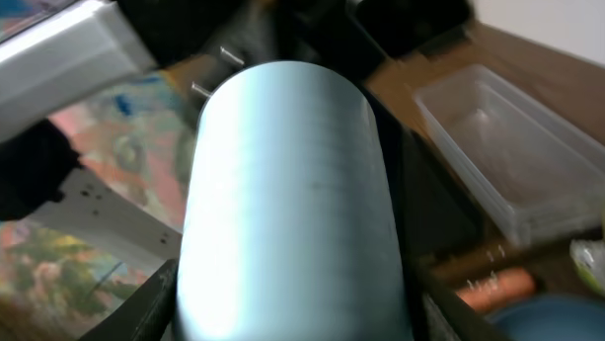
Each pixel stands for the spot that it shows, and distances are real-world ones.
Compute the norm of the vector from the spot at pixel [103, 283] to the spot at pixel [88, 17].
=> About 1401 mm.
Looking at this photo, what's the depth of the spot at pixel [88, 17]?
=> About 194 mm.
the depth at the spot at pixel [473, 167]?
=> About 434 mm.
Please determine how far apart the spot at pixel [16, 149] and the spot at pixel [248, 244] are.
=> About 337 mm.
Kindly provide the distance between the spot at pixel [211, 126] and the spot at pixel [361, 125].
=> About 46 mm.
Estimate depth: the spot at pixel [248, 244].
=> About 72 mm.
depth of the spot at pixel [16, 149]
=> About 291 mm.
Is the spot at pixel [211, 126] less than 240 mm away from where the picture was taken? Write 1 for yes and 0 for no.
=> 1
